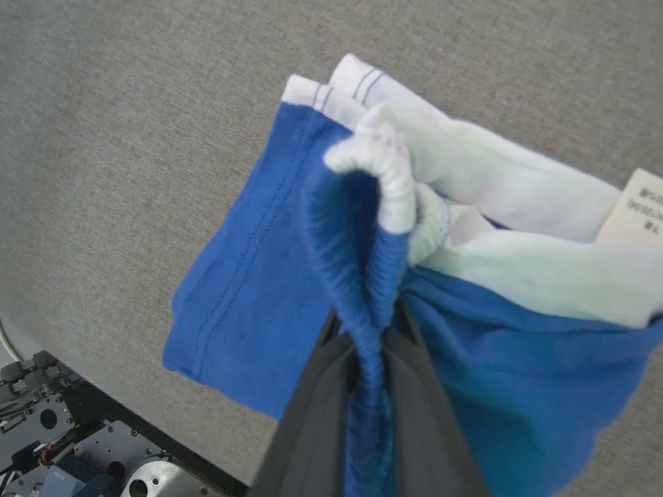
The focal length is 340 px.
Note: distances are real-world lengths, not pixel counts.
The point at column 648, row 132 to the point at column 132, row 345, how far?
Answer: 295mm
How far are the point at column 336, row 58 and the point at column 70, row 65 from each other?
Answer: 150mm
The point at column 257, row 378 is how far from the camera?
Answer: 162mm
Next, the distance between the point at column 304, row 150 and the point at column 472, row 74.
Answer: 89mm
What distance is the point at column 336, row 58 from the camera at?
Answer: 167mm
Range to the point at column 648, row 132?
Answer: 142mm
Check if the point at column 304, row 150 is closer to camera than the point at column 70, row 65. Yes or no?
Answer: Yes
